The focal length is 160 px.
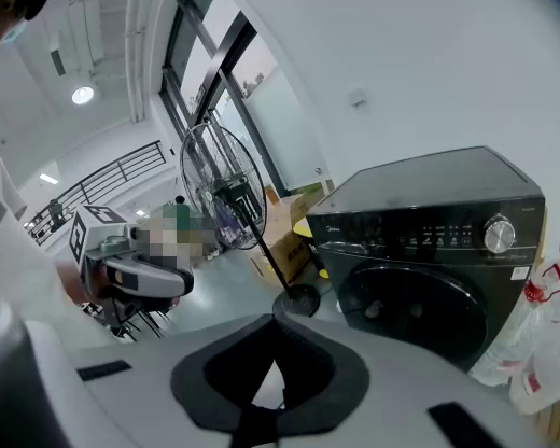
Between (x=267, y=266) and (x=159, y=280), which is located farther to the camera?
(x=267, y=266)

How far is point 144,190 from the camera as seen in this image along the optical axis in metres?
4.342

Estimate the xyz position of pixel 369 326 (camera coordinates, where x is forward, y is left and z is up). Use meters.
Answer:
(0.567, -0.385, -0.427)

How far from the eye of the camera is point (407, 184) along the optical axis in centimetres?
36.7

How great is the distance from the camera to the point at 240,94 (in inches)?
69.36

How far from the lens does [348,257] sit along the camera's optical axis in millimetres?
465

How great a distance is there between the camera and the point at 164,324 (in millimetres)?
1746

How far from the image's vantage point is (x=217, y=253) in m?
3.604

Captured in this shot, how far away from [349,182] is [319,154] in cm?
100.9

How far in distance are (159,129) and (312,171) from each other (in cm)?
523.2

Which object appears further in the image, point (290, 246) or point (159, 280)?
point (290, 246)

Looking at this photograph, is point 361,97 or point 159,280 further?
point 361,97

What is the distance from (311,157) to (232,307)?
1816mm

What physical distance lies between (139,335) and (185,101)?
4.178 m

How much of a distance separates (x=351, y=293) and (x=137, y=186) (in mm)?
6234

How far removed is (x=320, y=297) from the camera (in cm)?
125.5

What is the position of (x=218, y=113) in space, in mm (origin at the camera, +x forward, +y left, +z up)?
(2254, 962, 1773)

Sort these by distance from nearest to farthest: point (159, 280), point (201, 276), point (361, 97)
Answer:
point (159, 280)
point (361, 97)
point (201, 276)

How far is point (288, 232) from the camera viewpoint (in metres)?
1.487

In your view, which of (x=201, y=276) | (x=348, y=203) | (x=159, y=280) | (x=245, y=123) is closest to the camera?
(x=159, y=280)

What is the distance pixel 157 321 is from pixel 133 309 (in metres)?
2.741

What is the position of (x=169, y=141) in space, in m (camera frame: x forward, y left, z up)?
(4.035, 3.235, 2.507)

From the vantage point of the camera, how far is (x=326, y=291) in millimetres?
1293
